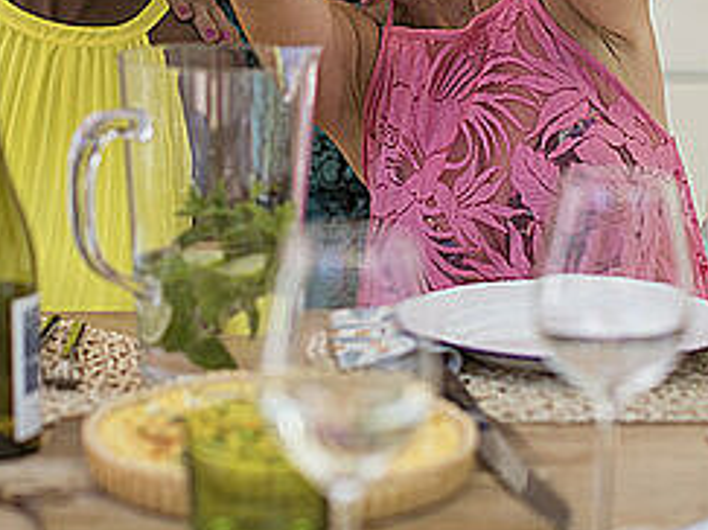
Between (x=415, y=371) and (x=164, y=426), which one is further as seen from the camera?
(x=164, y=426)

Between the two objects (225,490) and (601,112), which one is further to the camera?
(601,112)

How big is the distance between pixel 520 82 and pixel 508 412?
0.61 meters

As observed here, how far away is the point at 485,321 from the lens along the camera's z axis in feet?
4.31

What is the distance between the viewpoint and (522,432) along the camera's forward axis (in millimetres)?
1130

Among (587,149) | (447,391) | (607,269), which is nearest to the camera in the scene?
(607,269)

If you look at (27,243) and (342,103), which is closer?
(27,243)

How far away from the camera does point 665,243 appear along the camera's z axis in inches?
41.0

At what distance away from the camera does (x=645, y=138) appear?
5.66 ft

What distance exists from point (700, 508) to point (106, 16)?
101 cm

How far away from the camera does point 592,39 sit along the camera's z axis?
172 centimetres

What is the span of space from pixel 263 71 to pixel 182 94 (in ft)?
0.17

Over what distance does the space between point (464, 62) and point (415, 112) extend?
7 centimetres

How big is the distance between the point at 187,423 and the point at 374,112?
89cm

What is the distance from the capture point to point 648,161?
5.64 feet

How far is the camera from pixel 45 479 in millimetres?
1030

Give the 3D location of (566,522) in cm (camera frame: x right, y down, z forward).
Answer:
(11, 14, 98)

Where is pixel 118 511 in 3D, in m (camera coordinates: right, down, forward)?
(-0.13, 0.13, 1.00)

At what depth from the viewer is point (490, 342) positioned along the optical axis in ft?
4.17

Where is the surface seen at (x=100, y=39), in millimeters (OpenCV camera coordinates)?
(-252, -224, 1817)

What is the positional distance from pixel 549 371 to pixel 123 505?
1.14 ft

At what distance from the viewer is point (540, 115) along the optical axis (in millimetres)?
1700

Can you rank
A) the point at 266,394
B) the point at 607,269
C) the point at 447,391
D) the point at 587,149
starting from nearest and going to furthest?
the point at 266,394 → the point at 607,269 → the point at 447,391 → the point at 587,149
